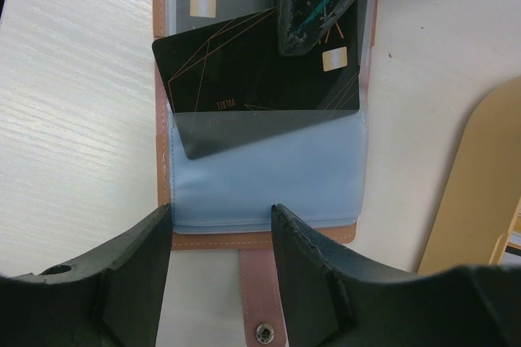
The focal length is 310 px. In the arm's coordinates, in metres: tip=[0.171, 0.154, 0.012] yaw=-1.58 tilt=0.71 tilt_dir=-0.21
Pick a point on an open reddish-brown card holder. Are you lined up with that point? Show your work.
Open reddish-brown card holder: pixel (266, 187)
Where the gripper would land if lowered vertically: (220, 209)
Error right in the picture ≈ 0.022 m
Error up in the picture ≈ 0.010 m
Picture right, in the arm's axes = (cos(yaw), sin(yaw)) = (cos(-1.58), sin(-1.58)) = (-0.009, -1.000)
Picture up, in the arm's axes = (-sin(yaw), cos(yaw)) = (1.000, -0.009)
Move = error right × picture right + error up × picture up = 0.022 × (-0.009, -1.000) + 0.010 × (1.000, -0.009) = (0.010, -0.022) m
Target = tip + move = (0.171, 0.154) + (0.010, -0.022) = (0.181, 0.132) m
Length of the move = √(0.010² + (-0.022)²) = 0.024 m
Lined up (within 0.02 m)? 0.024 ≥ 0.02, so no
